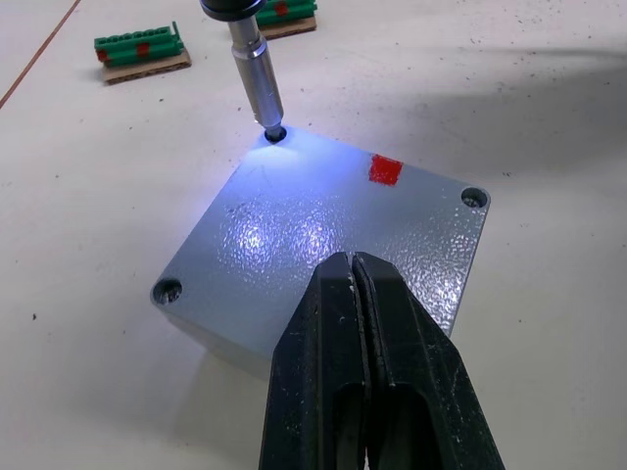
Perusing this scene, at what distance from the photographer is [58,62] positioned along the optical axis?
0.793 feet

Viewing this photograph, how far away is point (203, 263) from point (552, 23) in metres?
0.277

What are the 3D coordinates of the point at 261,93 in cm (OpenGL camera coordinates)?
(-1.5, 4.0, -11.1)

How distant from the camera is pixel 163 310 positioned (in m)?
0.099

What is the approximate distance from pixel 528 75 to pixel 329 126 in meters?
0.125

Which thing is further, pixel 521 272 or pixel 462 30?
pixel 462 30

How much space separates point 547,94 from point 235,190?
7.73 inches

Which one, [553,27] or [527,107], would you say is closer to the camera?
[527,107]

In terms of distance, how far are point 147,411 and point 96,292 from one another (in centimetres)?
5.6

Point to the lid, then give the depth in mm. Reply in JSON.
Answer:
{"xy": [333, 245], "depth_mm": 109}

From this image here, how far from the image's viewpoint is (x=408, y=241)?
10.9 centimetres

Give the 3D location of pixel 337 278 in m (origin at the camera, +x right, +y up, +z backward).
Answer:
(0.005, -0.010, -0.083)

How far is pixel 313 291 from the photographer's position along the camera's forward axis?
8.2 centimetres

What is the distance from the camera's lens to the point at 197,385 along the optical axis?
141 millimetres

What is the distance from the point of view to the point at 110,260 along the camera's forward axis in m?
0.169

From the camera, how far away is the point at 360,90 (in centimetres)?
21.9

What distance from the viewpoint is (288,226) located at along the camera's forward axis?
112mm

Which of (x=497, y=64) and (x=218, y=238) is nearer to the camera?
(x=218, y=238)
